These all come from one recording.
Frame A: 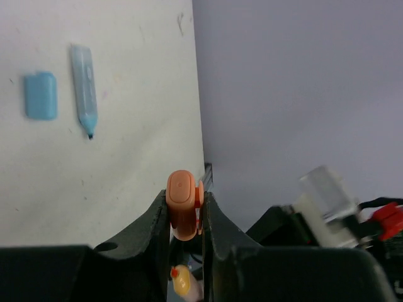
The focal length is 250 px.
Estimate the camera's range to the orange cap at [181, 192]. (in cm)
12.1
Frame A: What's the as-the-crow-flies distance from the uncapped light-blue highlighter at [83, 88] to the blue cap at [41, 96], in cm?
5.8
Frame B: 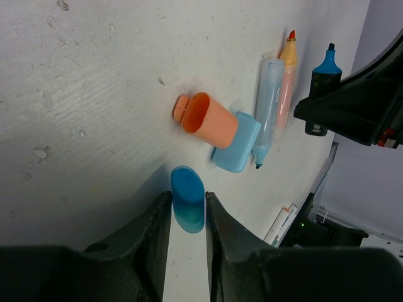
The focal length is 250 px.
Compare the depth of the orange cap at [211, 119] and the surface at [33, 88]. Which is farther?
orange cap at [211, 119]
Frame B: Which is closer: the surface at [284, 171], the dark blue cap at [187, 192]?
dark blue cap at [187, 192]
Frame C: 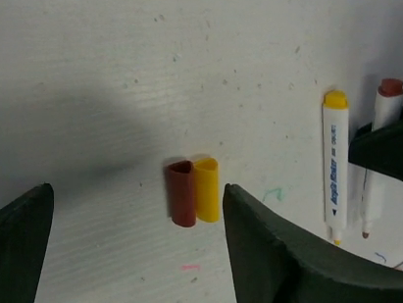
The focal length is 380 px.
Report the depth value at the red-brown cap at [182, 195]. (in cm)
17.7
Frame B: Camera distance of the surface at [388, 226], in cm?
77.5
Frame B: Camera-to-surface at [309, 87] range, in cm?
32.0
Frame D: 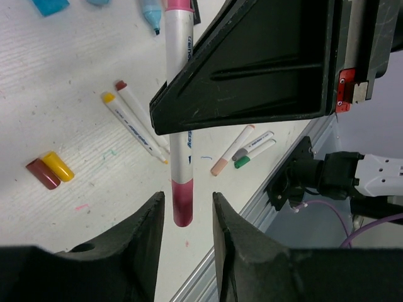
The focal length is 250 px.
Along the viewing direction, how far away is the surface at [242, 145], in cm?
43.2
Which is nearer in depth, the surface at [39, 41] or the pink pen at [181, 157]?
pink pen at [181, 157]
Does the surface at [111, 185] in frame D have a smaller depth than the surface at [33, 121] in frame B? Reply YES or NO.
NO
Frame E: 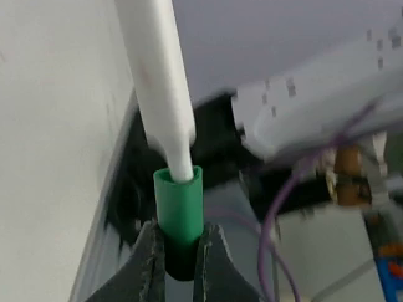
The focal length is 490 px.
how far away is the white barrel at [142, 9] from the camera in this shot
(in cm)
11.4
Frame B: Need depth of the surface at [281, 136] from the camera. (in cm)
25.2
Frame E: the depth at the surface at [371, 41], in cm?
44.9
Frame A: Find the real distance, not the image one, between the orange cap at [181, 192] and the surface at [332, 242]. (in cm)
14.9
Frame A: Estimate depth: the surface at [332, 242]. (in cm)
19.9
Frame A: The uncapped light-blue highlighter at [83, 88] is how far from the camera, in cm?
27.1
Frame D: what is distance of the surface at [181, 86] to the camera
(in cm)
10.8
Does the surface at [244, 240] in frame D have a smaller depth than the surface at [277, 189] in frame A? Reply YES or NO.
YES
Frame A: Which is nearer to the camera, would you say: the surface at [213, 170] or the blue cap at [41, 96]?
blue cap at [41, 96]
